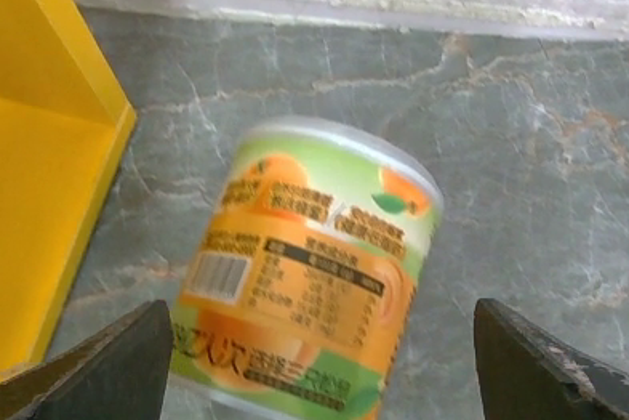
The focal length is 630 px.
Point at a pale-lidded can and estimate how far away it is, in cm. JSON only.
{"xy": [296, 294], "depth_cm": 17.4}
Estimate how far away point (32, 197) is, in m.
0.24
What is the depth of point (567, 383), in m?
0.09
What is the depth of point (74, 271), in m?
0.24
